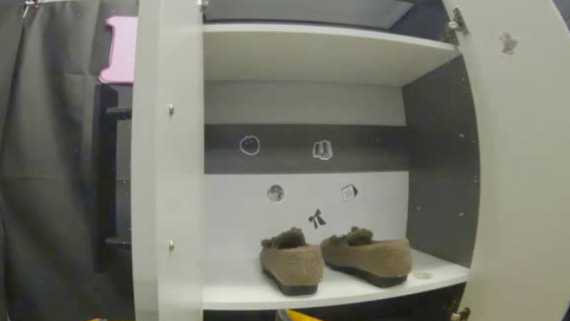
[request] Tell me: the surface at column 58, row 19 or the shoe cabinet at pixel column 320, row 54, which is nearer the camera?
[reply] shoe cabinet at pixel column 320, row 54
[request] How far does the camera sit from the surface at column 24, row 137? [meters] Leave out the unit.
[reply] 0.784
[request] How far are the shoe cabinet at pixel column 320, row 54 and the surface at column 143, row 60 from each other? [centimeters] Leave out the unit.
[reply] 49.7
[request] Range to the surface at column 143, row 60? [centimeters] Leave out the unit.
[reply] 16.5
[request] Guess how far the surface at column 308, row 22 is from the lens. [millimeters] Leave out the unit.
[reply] 782
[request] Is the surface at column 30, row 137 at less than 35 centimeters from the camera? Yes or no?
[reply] no
